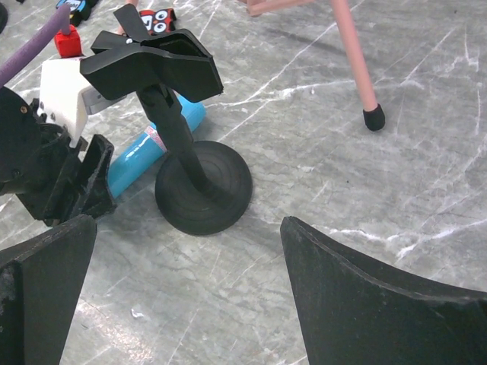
What's the sideways correction so the jaws line up with the short black stand @ column 205, row 186? right by 1.3 centimetres
Q: lateral offset of the turquoise microphone @ column 137, row 163 from the end effector's fingertips. left by 6.3 centimetres
After a 30 centimetres push forward along its pointing axis, is the end effector still shy of the turquoise microphone @ column 137, row 163? no
how much further does the gripper need to advance to be level with the short black stand @ column 205, row 186 14.4 centimetres
